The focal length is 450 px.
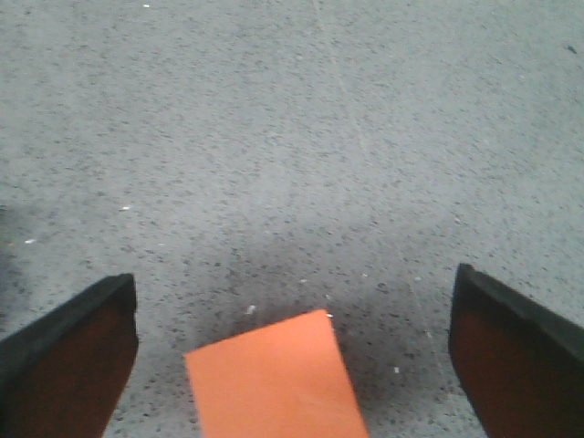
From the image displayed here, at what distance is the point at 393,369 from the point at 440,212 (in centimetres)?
10.4

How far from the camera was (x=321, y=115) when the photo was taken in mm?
313

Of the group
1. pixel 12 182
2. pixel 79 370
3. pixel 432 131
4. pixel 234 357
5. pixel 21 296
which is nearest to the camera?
pixel 79 370

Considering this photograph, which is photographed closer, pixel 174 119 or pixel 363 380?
pixel 363 380

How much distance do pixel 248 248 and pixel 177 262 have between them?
0.04 metres

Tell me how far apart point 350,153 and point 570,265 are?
0.503 feet

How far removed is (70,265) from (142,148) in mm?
82

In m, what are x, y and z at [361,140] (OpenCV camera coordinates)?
(0.047, -0.040, 0.307)

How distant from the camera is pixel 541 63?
36.5cm

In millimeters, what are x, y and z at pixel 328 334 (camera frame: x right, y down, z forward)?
(14, 54, 180)

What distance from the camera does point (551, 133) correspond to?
331 mm

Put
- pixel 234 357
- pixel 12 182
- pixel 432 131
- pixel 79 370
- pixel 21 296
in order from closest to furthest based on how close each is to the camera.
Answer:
pixel 79 370, pixel 234 357, pixel 21 296, pixel 12 182, pixel 432 131

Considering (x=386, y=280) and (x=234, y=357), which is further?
(x=386, y=280)

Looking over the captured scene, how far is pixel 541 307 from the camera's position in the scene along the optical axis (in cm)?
8.3

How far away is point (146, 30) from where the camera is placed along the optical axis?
33.0 cm

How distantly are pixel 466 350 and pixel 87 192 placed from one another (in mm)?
233

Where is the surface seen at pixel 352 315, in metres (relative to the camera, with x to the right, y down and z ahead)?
(0.033, 0.065, 0.249)

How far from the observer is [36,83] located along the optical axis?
0.30 m

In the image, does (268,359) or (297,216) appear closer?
(268,359)

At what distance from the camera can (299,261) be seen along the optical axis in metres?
0.26

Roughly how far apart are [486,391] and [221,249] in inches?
7.32

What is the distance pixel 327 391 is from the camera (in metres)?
0.17

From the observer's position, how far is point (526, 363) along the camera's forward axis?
0.08 m
